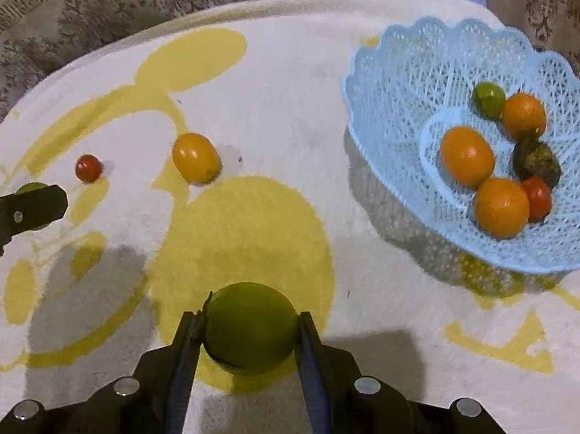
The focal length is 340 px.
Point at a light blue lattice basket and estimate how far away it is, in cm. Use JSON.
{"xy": [406, 87], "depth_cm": 22.4}
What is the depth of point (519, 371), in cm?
13.7
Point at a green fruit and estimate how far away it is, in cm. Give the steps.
Position in the image: (248, 318)
Edge pixels: (205, 328), (297, 328)
Size in the image = 297 - 205 = 92 px
Actual size ≈ 3.0 cm
Distance = focal length * actual size / size in the image = 340 * 3.0 / 92 = 11.1 cm
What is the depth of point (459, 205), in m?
0.193
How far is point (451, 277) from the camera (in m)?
0.177
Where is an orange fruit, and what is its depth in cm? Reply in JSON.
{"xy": [468, 158], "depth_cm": 17.7}
